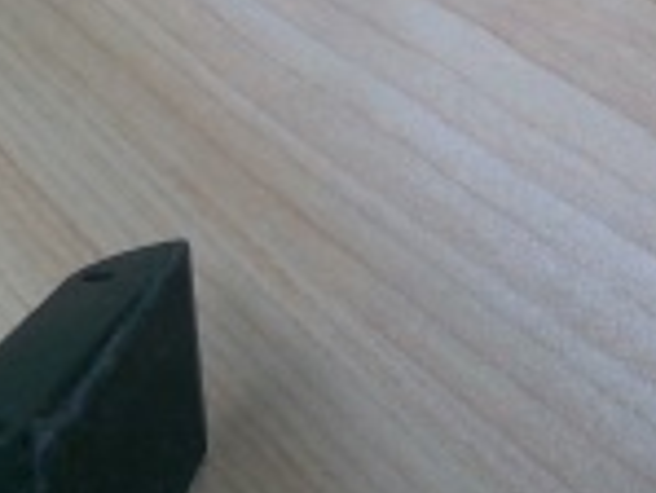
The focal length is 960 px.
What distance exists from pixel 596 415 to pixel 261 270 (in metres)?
0.042

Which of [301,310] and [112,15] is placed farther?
[112,15]

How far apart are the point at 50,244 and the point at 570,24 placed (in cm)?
7.3

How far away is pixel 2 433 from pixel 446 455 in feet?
0.167

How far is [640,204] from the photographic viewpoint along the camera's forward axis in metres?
0.114

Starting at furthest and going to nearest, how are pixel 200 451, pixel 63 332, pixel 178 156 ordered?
1. pixel 178 156
2. pixel 200 451
3. pixel 63 332

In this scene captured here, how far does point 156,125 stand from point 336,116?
0.023 metres

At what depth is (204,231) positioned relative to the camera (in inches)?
4.69

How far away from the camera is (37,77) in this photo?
0.134 m

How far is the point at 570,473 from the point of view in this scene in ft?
0.325

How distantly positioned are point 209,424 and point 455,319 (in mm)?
30

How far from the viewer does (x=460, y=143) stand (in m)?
0.121

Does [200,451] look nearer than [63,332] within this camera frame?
No

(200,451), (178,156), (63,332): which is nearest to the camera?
(63,332)

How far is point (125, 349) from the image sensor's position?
0.078 m

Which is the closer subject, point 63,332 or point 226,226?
point 63,332

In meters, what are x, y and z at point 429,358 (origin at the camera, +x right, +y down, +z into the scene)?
(0.012, 0.013, 0.107)

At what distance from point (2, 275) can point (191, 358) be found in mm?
39

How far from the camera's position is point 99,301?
83 mm

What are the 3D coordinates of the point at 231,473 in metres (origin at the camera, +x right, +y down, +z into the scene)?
(-0.010, 0.024, 0.104)

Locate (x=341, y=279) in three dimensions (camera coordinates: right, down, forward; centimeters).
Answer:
(0.2, 0.4, 11.3)

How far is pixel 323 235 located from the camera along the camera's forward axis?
0.117 meters

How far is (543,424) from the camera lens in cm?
10.2
